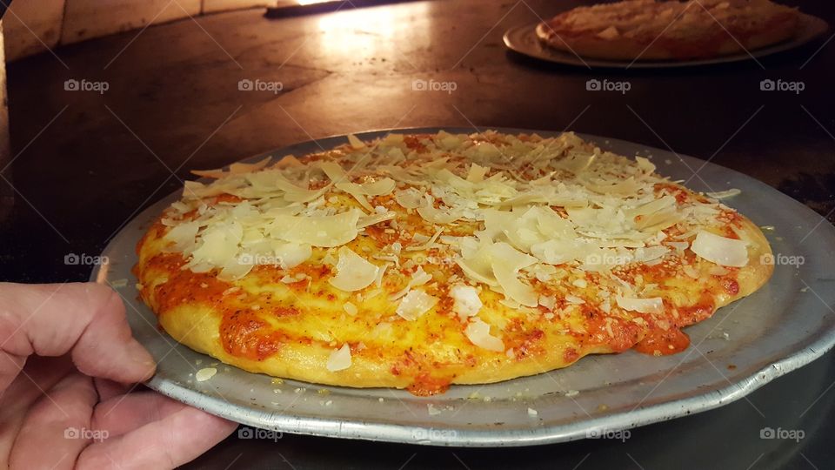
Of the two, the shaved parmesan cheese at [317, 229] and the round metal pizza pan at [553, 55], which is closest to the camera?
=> The shaved parmesan cheese.
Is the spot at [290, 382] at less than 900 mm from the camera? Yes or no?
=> Yes.
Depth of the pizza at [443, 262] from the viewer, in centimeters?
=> 60.6 cm.
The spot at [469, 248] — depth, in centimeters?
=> 60.9 cm.
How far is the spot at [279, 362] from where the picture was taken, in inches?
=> 22.1 in.
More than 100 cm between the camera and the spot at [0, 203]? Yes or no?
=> No.
